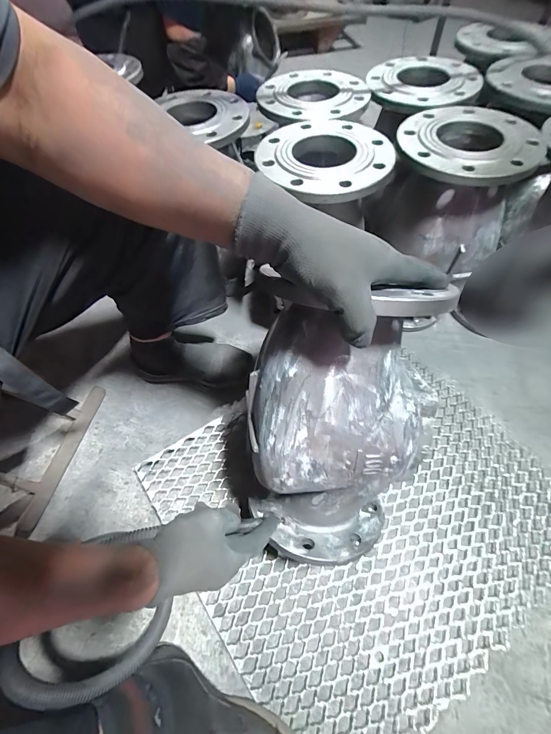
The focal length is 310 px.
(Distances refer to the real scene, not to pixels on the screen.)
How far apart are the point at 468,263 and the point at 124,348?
777 millimetres

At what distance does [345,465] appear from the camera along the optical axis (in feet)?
1.146

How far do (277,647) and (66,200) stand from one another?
666 mm

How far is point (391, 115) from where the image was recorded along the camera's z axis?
1.923 feet

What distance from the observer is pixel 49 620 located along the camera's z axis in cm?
26.1

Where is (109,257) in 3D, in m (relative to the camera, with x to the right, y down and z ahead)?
(-0.211, -0.139, 0.395)

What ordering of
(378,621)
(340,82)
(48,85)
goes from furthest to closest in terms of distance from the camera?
(340,82) > (378,621) > (48,85)

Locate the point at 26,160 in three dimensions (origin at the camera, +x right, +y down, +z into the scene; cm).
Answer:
(-20.1, -16.6, 25.0)

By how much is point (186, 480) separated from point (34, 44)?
57.9 centimetres

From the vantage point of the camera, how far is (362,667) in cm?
45.7

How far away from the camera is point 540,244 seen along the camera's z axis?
611mm

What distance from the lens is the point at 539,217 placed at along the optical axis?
542 mm

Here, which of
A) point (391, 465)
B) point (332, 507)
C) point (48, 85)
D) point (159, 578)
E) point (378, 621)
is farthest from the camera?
point (378, 621)

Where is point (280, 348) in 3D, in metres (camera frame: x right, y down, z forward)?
(0.006, -0.021, 0.343)

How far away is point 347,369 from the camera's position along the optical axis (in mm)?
322

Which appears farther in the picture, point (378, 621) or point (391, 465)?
point (378, 621)

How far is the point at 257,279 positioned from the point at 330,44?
1673 millimetres

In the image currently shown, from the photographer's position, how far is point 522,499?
0.549 metres

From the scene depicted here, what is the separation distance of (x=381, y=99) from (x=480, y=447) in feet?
2.266

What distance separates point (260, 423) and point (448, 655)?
1.518 feet

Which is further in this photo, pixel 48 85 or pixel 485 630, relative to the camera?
pixel 485 630

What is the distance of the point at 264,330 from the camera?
0.775 metres

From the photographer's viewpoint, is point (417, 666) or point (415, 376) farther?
point (417, 666)
